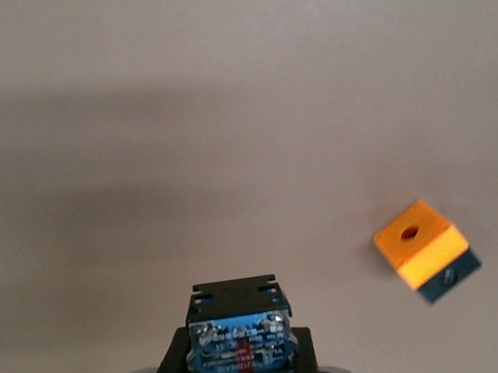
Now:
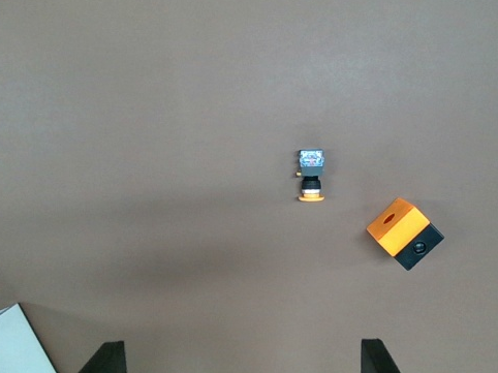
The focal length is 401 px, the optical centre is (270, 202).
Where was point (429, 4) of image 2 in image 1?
out of view
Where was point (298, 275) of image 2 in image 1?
hidden
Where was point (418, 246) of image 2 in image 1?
[448, 275]
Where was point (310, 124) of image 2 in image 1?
[309, 91]
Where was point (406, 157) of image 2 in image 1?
[437, 146]
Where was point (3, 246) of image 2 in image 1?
out of view
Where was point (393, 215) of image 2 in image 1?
[415, 229]
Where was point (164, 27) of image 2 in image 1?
out of view
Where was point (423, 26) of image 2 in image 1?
out of view
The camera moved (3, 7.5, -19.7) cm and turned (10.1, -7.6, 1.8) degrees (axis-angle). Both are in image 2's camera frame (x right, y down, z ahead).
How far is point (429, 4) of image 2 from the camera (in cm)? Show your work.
Match in image 1: out of view, so can't triangulate
Depth by eye ≈ 56.4 cm
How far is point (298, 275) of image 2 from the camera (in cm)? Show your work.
Match in image 1: hidden, so can't triangulate
Depth by eye ≈ 64.8 cm
